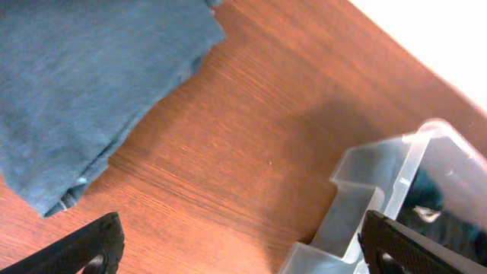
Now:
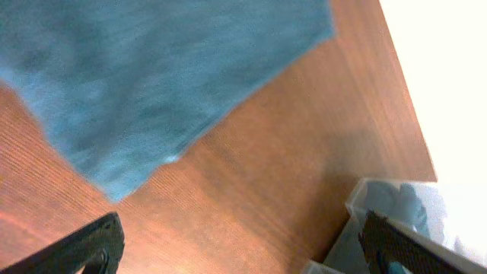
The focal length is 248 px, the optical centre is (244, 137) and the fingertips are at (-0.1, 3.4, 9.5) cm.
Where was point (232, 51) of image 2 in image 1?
[108, 92]
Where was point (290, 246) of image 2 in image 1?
[264, 230]
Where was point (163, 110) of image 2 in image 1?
[64, 150]
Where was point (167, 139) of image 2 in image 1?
[69, 169]
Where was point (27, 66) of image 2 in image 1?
out of view
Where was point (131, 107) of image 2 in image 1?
[41, 154]
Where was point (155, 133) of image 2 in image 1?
[60, 166]
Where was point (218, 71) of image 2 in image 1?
[102, 110]
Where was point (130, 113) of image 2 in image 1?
[41, 158]
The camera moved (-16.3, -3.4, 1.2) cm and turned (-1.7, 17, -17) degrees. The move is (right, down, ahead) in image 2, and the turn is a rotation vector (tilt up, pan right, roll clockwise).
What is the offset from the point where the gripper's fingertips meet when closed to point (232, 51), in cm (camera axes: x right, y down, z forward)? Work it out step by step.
Match in image 1: (108, 92)
Lens distortion: small
With the camera's turn undone = (108, 92) rotated by (1.7, -17, 17) degrees = (17, 12)
Parallax in x = 17 − 232 = -215 px
Pixels from centre = 17 − 244 = -227 px
Depth = (focal length × move right − pixels from centre × move ahead) / parallax = (248 × (-16.3) − (-227) × 1.2) / (-215) = (-4042.4 − (-272.4)) / (-215) = -3770 / (-215) = 17.5 cm
Right of the camera = (x − centre x) × depth / focal length = (232 − 244) × 17.5 / 248 = -0.8 cm
Down from the camera = (y − centre y) × depth / focal length = (51 − 137) × 17.5 / 248 = -6.1 cm
From the fingertips = (right, down, depth) − fingertips = (-0.8, -6.1, 17.5) − (-0.1, 3.4, 9.5) = (-0.7, -9.5, 8.0) cm
Between the fingers? no
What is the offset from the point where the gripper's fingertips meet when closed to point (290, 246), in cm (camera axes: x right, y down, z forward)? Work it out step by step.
Match in image 1: (264, 230)
Lens distortion: small
With the camera's turn undone = (264, 230) rotated by (1.7, -17, 17) degrees = (163, 216)
Parallax in x = 163 − 290 = -127 px
Pixels from centre = 163 − 244 = -81 px
Depth = (focal length × move right − pixels from centre × move ahead) / parallax = (248 × (-16.3) − (-81) × 1.2) / (-127) = (-4042.4 − (-97.2)) / (-127) = -3945.2 / (-127) = 31.1 cm
Right of the camera = (x − centre x) × depth / focal length = (290 − 244) × 31.1 / 248 = 5.8 cm
Down from the camera = (y − centre y) × depth / focal length = (246 − 137) × 31.1 / 248 = 13.7 cm
From the fingertips = (right, down, depth) − fingertips = (5.8, 13.7, 31.1) − (-0.1, 3.4, 9.5) = (5.9, 10.3, 21.6) cm
Between the fingers? no
